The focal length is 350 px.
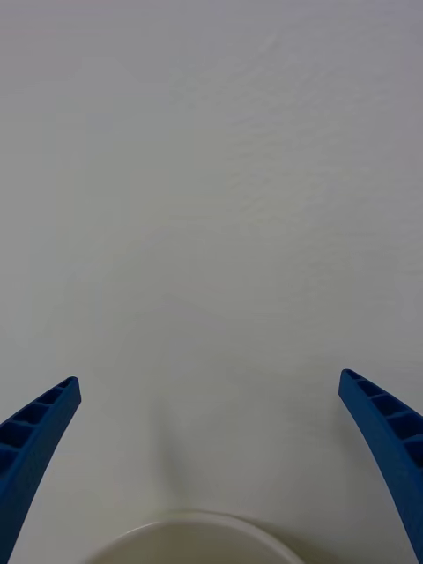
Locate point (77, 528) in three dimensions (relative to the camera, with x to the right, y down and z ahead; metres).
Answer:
(-0.104, 0.193, 0.269)

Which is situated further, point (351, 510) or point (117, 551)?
point (117, 551)

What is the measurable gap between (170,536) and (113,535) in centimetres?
5.2

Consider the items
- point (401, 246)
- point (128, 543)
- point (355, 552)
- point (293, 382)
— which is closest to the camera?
point (401, 246)

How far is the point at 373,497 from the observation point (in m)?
0.19

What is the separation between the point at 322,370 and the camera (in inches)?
6.97

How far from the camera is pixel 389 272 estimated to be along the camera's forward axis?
16.0 centimetres

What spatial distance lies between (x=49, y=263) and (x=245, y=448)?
163mm

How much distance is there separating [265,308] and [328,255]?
0.04 metres

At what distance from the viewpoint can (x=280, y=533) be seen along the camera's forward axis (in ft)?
0.71

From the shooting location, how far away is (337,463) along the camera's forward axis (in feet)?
0.62

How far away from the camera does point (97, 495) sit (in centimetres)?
25.5

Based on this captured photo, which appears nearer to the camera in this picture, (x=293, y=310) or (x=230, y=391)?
(x=293, y=310)

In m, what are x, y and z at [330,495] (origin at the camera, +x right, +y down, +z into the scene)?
(0.069, 0.122, 0.196)

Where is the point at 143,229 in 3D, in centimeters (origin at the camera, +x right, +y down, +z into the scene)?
(-3.7, -2.9, 19.1)

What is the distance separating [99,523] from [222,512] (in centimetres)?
10.5

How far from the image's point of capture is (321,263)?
16.7cm

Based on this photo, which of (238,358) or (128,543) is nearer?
(238,358)

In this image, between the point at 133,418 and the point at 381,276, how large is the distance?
16.7 centimetres

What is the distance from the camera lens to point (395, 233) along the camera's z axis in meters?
0.16

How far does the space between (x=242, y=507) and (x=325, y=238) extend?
0.576 ft

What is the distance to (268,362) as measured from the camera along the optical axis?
18.4 centimetres

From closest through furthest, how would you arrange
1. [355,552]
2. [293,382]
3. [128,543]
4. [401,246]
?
1. [401,246]
2. [293,382]
3. [355,552]
4. [128,543]
